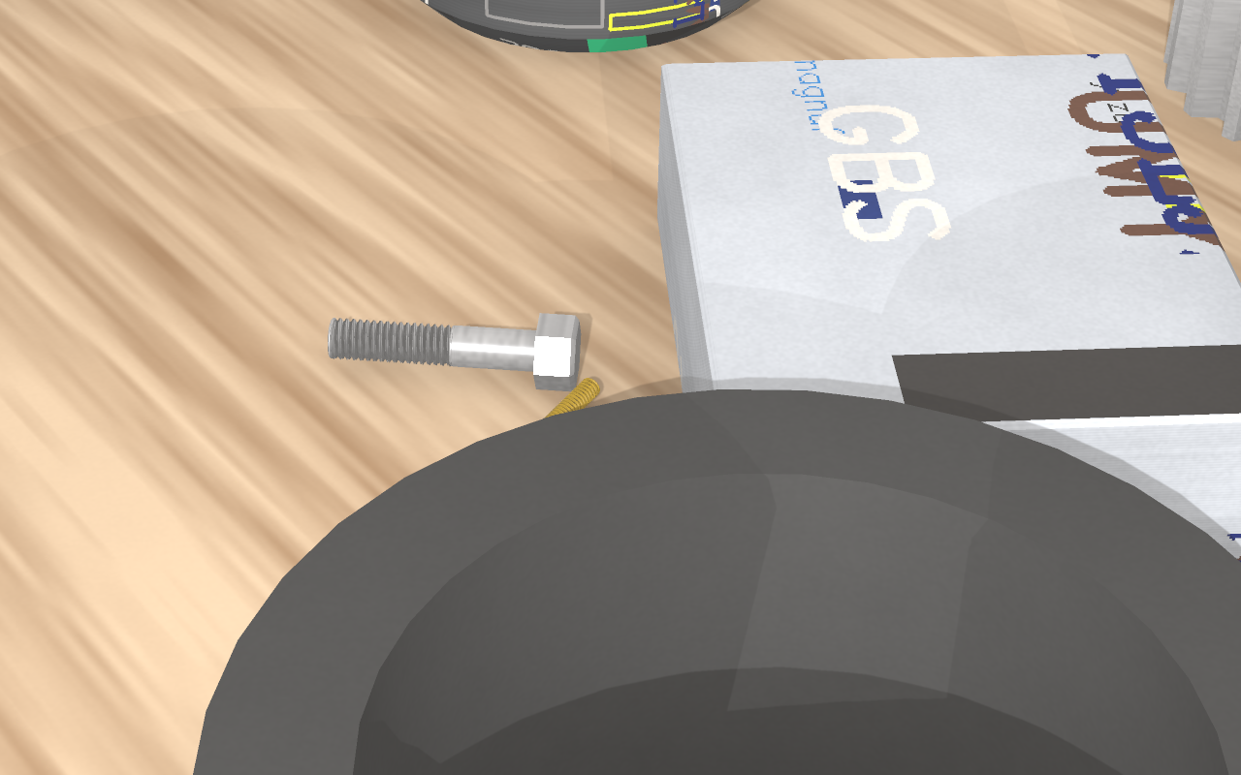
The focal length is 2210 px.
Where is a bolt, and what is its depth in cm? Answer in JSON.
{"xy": [468, 347], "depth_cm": 30.7}
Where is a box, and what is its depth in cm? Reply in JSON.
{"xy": [960, 256], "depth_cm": 28.8}
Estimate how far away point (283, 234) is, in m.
0.340
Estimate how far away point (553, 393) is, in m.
0.310
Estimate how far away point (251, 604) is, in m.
0.276
